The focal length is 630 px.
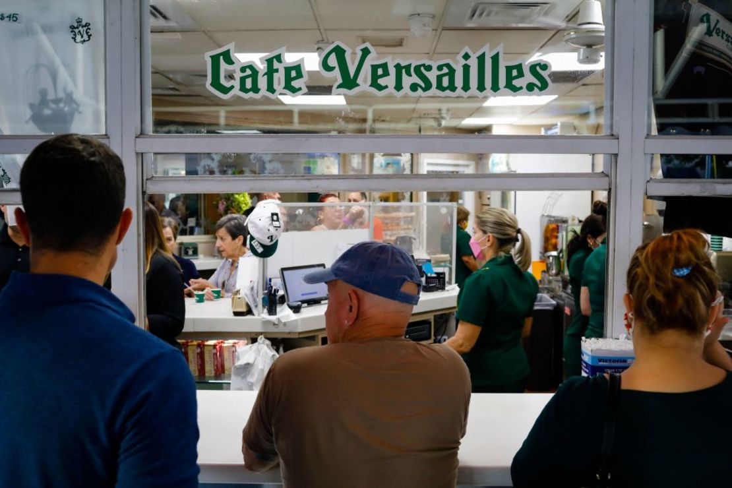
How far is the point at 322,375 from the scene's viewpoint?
1.37 m

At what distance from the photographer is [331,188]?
205cm

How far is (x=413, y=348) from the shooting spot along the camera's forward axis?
4.75 feet

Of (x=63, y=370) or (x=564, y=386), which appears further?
(x=564, y=386)

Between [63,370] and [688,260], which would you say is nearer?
[63,370]

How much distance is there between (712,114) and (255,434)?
71.4 inches

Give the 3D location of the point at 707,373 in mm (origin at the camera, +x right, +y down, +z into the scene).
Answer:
(656, 248, 1211)

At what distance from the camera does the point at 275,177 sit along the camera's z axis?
2.07m

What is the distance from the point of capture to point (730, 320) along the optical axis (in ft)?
10.3

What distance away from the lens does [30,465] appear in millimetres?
910

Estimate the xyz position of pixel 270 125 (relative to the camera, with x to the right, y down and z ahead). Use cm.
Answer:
(-32, -39, 208)

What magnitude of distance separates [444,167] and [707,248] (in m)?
4.98

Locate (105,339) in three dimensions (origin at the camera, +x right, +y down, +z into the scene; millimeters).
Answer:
(-379, 138, 917)

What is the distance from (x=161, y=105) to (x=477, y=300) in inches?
60.9

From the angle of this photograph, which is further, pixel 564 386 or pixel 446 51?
pixel 446 51

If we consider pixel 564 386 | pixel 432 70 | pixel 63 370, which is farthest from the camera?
pixel 432 70

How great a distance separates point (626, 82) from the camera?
6.79 feet

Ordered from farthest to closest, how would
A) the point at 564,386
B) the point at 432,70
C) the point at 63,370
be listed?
the point at 432,70 → the point at 564,386 → the point at 63,370

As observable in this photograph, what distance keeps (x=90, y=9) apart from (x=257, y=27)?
21.9 inches

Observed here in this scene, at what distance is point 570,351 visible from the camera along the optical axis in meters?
4.17

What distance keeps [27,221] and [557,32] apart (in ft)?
5.45

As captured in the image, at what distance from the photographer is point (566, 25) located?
2.05 m

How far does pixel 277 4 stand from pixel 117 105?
0.62m
